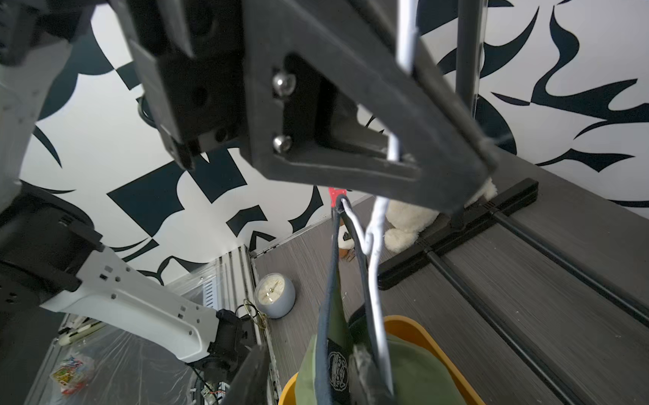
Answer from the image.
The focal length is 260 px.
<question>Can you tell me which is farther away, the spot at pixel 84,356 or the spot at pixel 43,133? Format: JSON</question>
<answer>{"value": "spot at pixel 84,356"}</answer>
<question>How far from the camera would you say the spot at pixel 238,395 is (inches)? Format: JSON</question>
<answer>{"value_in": 2.6}</answer>
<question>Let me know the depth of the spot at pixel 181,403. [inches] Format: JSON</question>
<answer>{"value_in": 18.2}</answer>
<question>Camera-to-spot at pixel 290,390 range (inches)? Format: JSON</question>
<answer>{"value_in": 14.5}</answer>
